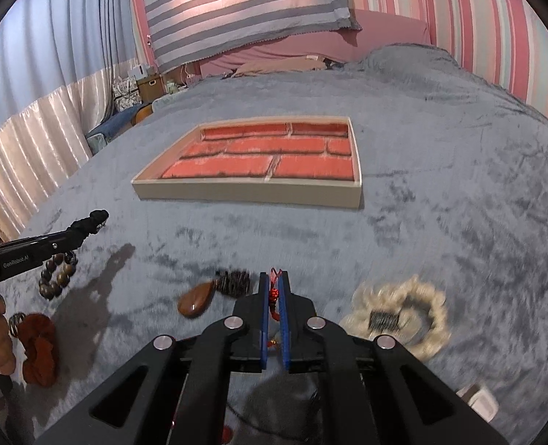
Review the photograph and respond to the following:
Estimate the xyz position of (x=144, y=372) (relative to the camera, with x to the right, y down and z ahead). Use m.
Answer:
(-0.037, 0.043, 0.047)

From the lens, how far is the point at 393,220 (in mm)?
227

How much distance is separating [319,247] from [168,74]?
232.4cm

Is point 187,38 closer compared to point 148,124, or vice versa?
point 148,124

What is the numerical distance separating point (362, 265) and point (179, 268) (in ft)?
0.578

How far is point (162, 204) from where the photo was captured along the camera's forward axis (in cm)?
29.9

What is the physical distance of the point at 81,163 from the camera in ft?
3.868

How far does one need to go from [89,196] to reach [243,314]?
19.79 inches

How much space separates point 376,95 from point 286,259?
733 millimetres

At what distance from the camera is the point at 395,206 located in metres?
0.242

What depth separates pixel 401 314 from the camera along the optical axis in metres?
0.141

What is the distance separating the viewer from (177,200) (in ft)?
0.981

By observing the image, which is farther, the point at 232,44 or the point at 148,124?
the point at 232,44

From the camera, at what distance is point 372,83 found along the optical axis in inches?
32.77

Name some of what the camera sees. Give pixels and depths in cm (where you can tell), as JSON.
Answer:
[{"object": "striped pillow", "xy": [241, 23]}, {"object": "thin red knotted cord", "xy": [275, 296]}, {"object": "smooth brown teardrop pendant", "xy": [195, 303], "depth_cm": 17.1}, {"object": "cream ruffled scrunchie", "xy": [409, 319], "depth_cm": 14.0}, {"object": "rust-coloured scrunchie", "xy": [38, 352]}, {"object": "shallow cream tray", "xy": [248, 190], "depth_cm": 25.9}]

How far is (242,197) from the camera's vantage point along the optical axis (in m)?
0.269

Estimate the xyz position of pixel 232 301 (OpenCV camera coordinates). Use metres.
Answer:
(-0.034, 0.066, 0.179)

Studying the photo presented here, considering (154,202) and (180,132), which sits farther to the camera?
(180,132)
